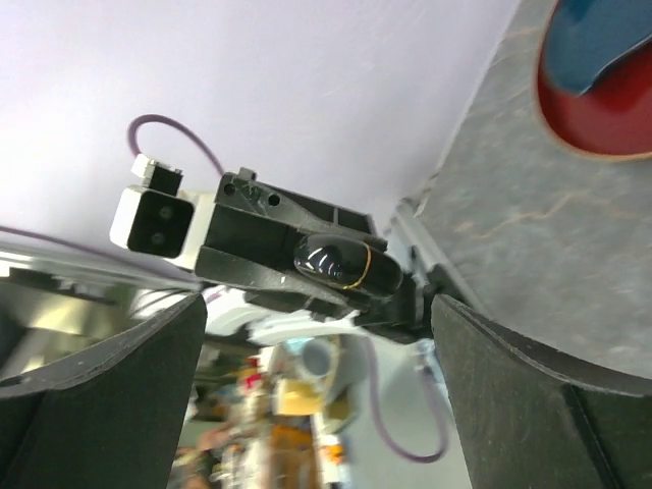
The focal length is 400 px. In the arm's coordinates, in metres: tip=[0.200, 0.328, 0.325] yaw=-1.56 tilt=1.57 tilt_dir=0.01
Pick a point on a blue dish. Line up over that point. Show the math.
Blue dish: at (592, 35)
Where the gripper would land: right of the picture
Offset right in the picture ≈ 0.068 m (measured in the arm's xy plane; from this camera angle, the point appears left of the landing spot)
Offset up in the picture ≈ 0.341 m
Picture right, in the arm's axes = (cos(yaw), sin(yaw)) = (cos(-1.56), sin(-1.56)) = (0.011, -1.000)
Picture up, in the arm's axes = (-sin(yaw), cos(yaw)) = (1.000, 0.011)
Move = offset right × picture right + offset up × picture up = 0.068 × (0.011, -1.000) + 0.341 × (1.000, 0.011) = (0.342, -0.064) m
New position = tip + move = (0.200, 0.328) + (0.342, -0.064) = (0.542, 0.264) m
Distance to move = √(0.342² + (-0.064)²) = 0.348 m
Lined up to begin with (within 0.02 m)? 0.348 ≥ 0.02, so no
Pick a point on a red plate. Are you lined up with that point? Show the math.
Red plate: at (605, 122)
Where the gripper would land: right of the picture
Offset right in the picture ≈ 0.020 m (measured in the arm's xy plane; from this camera angle, the point appears left of the landing spot)
Offset up in the picture ≈ 0.268 m
Picture right, in the arm's axes = (cos(yaw), sin(yaw)) = (cos(-1.56), sin(-1.56)) = (0.011, -1.000)
Picture up, in the arm's axes = (-sin(yaw), cos(yaw)) = (1.000, 0.011)
Move = offset right × picture right + offset up × picture up = 0.020 × (0.011, -1.000) + 0.268 × (1.000, 0.011) = (0.268, -0.017) m
New position = tip + move = (0.200, 0.328) + (0.268, -0.017) = (0.468, 0.311) m
Distance to move = √(0.268² + (-0.017)²) = 0.269 m
Lined up (within 0.02 m)? 0.269 ≥ 0.02, so no
